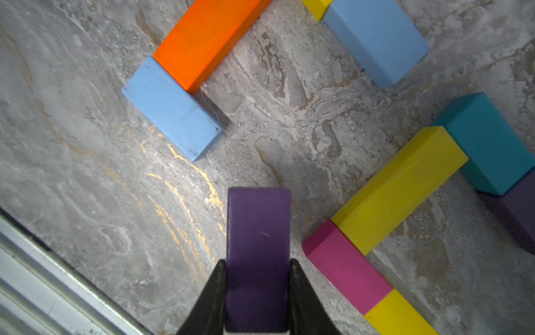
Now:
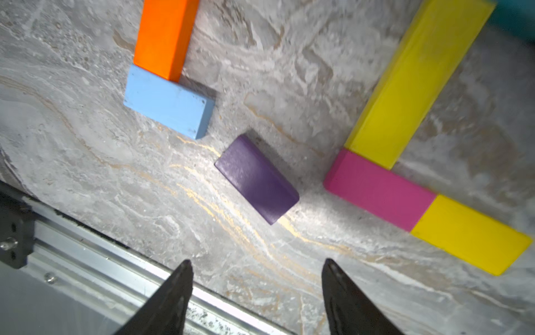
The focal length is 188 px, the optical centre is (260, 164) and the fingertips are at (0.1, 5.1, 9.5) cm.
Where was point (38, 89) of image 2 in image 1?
[2, 17]
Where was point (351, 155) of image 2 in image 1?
[337, 232]
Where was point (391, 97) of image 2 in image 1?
[384, 194]
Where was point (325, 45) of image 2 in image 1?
[342, 126]
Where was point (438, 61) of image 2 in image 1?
[424, 182]
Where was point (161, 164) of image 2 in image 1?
[138, 168]
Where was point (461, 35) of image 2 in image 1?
[442, 170]
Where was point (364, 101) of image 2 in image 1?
[358, 186]
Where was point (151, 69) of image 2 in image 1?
[171, 71]
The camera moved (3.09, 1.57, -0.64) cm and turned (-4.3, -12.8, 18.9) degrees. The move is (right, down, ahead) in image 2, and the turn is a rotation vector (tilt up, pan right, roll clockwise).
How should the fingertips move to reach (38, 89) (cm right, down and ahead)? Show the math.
In image 1: (2, 17)
Lens distortion: small, but non-square pixels can throw off triangulation
Depth by eye ≈ 16.4 cm
Right of the camera ≈ -19.5 cm
Down from the camera ≈ -6.1 cm
Offset = (right, down, depth) - fingertips = (-19.5, -6.1, 16.4) - (0.1, 5.1, 9.5) = (-19.6, -11.2, 6.9) cm
If I closed now, would that point be between the fingertips? no
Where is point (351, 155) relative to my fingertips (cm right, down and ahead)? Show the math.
In image 1: (337, 232)
Lens distortion: small
Without the rotation = (337, 232) rotated by (4.3, 12.8, -18.9) degrees = (408, 186)
Shift in x = 408 - 351 = 57 px
Pixels from centre = 408 - 260 = 148 px
Depth = (focal length × move right - pixels from centre × move ahead) / shift = (188 × 3.09 - 148 × (-0.64)) / 57 = (580.92 - (-94.72)) / 57 = 675.64 / 57 = 11.9 cm
Right of the camera = (x - centre x) × depth / focal length = (351 - 260) × 11.9 / 188 = 5.8 cm
Down from the camera = (y - centre y) × depth / focal length = (155 - 164) × 11.9 / 188 = -0.6 cm
Offset = (right, down, depth) - fingertips = (5.8, -0.6, 11.9) - (0.1, 5.1, 9.5) = (5.7, -5.7, 2.4) cm
If I closed now, would that point be between the fingertips? no
